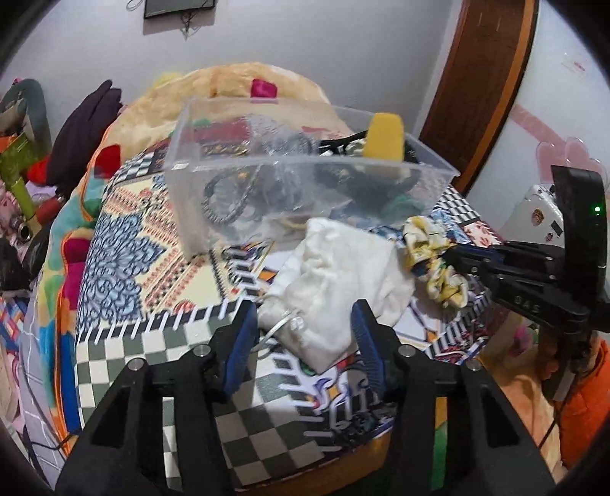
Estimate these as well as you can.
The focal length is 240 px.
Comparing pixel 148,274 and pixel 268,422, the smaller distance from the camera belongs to pixel 268,422.
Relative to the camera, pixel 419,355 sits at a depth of 7.1 cm.
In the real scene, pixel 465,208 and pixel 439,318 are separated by 25.4 cm, point to point.
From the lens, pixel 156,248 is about 15.4 cm away.
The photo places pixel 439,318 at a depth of 16.0 cm.
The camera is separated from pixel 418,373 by 6.1 cm.
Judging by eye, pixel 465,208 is 31.8 cm from the camera.
